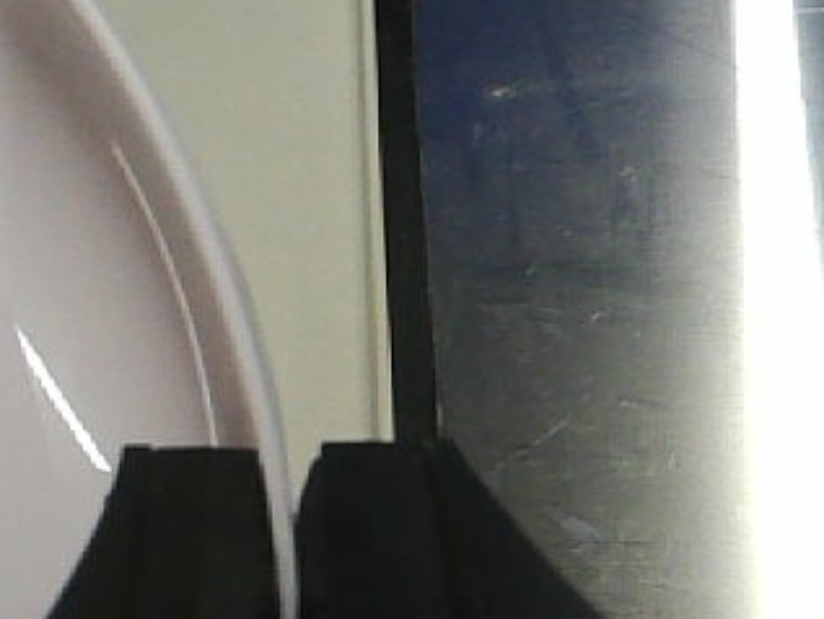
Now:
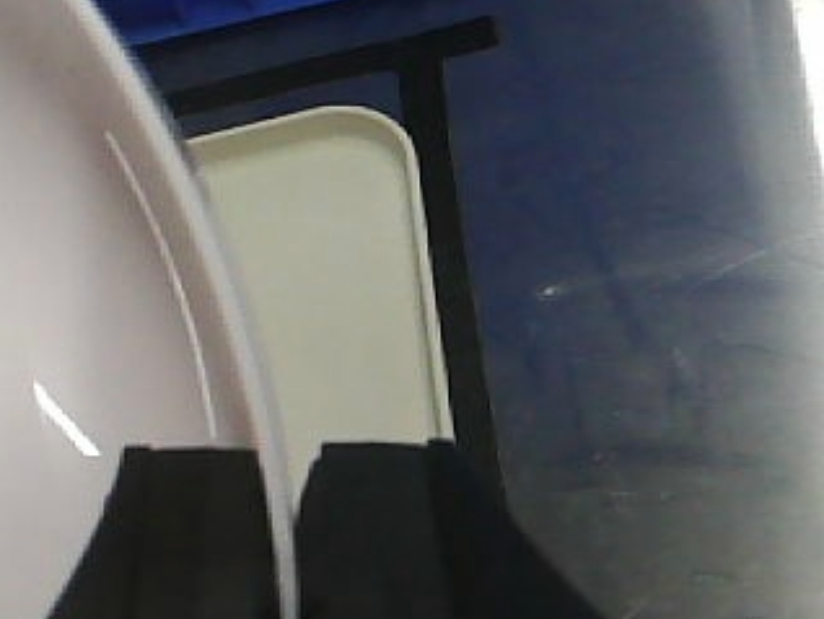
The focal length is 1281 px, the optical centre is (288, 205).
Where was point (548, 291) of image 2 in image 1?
[496, 92]
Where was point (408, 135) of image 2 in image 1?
out of view
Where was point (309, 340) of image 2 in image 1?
[234, 120]
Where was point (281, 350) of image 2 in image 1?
[202, 128]
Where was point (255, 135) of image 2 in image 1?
out of view
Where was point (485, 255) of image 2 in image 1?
[434, 47]
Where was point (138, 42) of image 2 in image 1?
out of view
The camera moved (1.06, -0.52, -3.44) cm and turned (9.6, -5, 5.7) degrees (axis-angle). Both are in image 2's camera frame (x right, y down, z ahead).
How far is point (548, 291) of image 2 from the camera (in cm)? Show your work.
In image 1: (496, 92)
Lens distortion: small
With the camera's turn undone = (496, 92) rotated by (-9.6, 5, -5.7) degrees = (610, 281)
Disparity in x = 610 − 548 = 62 px
Pixels from centre = 610 − 288 = 322 px
Depth = (focal length × move right − pixels from centre × move ahead) / disparity = (1281 × 1.06 − 322 × (-3.44)) / 62 = (1357.86 − (-1107.68)) / 62 = 2465.54 / 62 = 39.8 cm
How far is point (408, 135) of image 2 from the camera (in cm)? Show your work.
In image 1: out of view, so can't triangulate
Depth ≈ 43.0 cm
